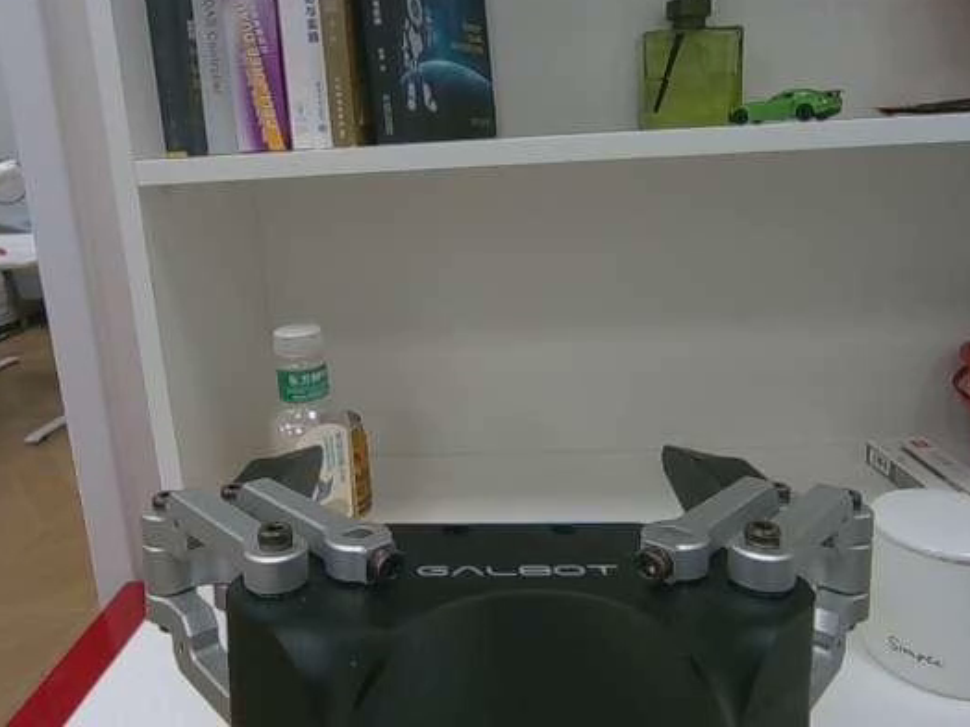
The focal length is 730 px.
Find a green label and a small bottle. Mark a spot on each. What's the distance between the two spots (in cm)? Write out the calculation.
Green label: at (295, 380), depth ≈ 54.0 cm
Small bottle: at (702, 93), depth ≈ 64.5 cm
Difference across the image ≈ 41.4 cm
Depth difference = 64.5 - 54.0 = 10.5 cm
Distance = √(difference across the image² + depth difference²) = √(41.4² + 10.5²) = 42.7 cm
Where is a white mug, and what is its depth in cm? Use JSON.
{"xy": [948, 611], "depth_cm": 40.9}
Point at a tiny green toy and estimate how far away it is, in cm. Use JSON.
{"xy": [783, 106], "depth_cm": 50.2}
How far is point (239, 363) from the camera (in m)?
0.673
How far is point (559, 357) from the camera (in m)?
0.744
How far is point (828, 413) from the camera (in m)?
0.735
